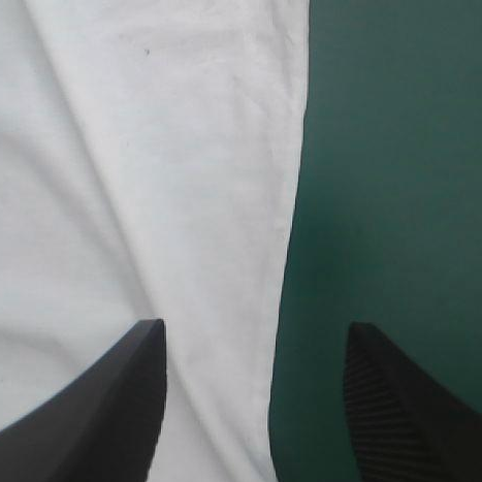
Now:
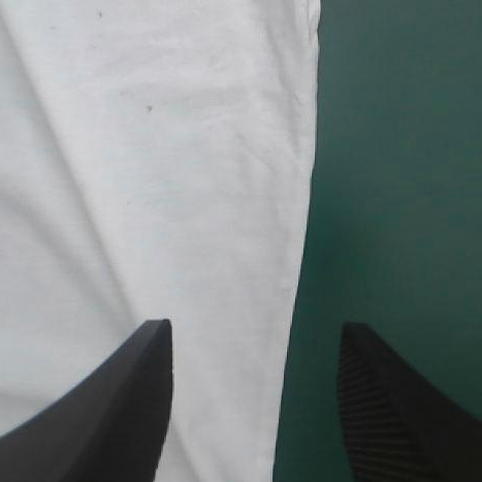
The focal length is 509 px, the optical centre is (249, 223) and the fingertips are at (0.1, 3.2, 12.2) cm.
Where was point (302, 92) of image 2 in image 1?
[295, 33]
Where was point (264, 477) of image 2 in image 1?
[261, 415]
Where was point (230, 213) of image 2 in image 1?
[226, 154]
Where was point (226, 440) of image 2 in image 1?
[223, 377]
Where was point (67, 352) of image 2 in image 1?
[68, 293]
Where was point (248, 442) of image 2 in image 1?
[244, 380]
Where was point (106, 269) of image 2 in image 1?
[107, 210]
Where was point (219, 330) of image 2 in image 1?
[216, 272]
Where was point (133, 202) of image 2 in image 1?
[132, 144]
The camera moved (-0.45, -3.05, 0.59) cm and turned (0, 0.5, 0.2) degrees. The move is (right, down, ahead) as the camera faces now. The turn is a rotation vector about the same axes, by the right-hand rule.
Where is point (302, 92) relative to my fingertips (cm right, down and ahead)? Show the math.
In image 1: (295, 33)
Lens distortion: small
Without the rotation = (295, 33) rotated by (0, -0.5, -0.2) degrees = (290, 33)
Parallax in y = 33 - 92 = -59 px
Pixels from centre = 33 - 223 = -190 px
Depth = (focal length · move down - pixels from centre · move ahead) / parallax = (509 · (-3.05) - (-190) · 0.59) / (-59) = (-1552.45 - (-112.1)) / (-59) = -1440.35 / (-59) = 24.4 cm
Right of the camera = (x - centre x) · depth / focal length = (302 - 249) · 24.4 / 509 = 2.5 cm
Down from the camera = (y - centre y) · depth / focal length = (92 - 223) · 24.4 / 509 = -6.3 cm
From the fingertips = (right, down, depth) - fingertips = (2.5, -6.3, 24.4) - (0.1, 3.2, 12.2) = (2.4, -9.5, 12.2) cm
Between the fingers? no
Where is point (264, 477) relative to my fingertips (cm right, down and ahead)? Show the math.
In image 1: (261, 415)
Lens distortion: small
Without the rotation = (261, 415) rotated by (0, -0.5, -0.2) degrees = (257, 415)
Parallax in y = 415 - 477 = -62 px
Pixels from centre = 415 - 223 = 192 px
Depth = (focal length · move down - pixels from centre · move ahead) / parallax = (509 · (-3.05) - 192 · 0.59) / (-62) = (-1552.45 - 113.28) / (-62) = -1665.73 / (-62) = 26.9 cm
Right of the camera ≈ 0.8 cm
Down from the camera ≈ 13.2 cm
From the fingertips = (right, down, depth) - fingertips = (0.8, 13.2, 26.9) - (0.1, 3.2, 12.2) = (0.7, 10.0, 14.7) cm
Between the fingers? no
